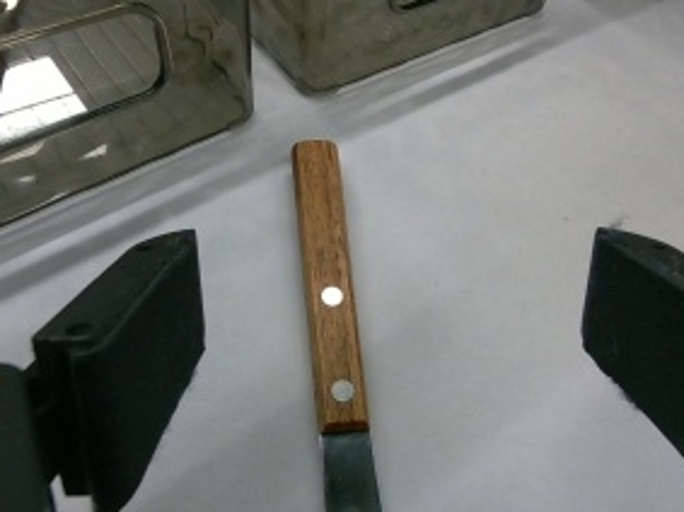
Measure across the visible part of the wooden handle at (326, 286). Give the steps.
Actual size ~ 1.3 cm
Endpoints: (306, 288), (352, 284)
Size in pixels = sqrt((352 - 306)**2 + (288 - 284)**2) = 46 px
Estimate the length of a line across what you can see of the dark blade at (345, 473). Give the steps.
Actual size ~ 1.2 cm
Endpoints: (328, 475), (374, 470)
Size in pixels = sqrt((374 - 328)**2 + (475 - 470)**2) = 46 px
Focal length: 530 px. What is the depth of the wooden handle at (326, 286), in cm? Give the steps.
Distance from the camera = focal length * actual size / size in pixels = 530 * 1.3 / 46 = 15.0 cm
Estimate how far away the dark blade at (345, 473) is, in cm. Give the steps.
Distance from the camera = focal length * actual size / size in pixels = 530 * 1.2 / 46 = 13.8 cm
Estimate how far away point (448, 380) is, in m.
0.152
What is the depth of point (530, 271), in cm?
17.8
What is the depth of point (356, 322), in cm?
15.0
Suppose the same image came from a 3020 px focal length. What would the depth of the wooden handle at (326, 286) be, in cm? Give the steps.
Distance from the camera = focal length * actual size / size in pixels = 3020 * 1.3 / 46 = 85.3 cm
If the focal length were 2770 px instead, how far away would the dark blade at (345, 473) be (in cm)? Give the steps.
Distance from the camera = focal length * actual size / size in pixels = 2770 * 1.2 / 46 = 72.3 cm
